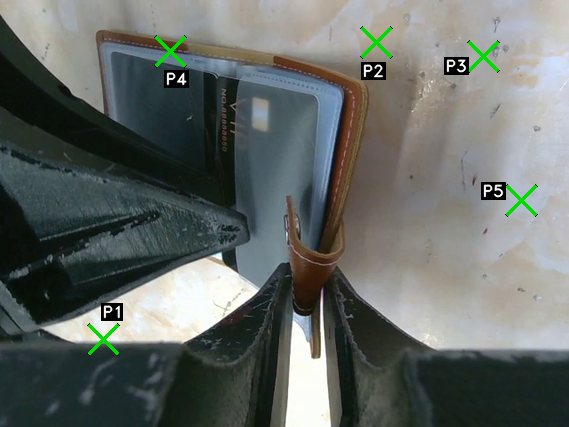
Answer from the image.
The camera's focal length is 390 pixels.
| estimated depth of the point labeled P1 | 12.5 inches |
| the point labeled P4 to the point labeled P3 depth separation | 2.1 inches |
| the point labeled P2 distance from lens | 5.0 inches |
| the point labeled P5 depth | 4.7 inches |
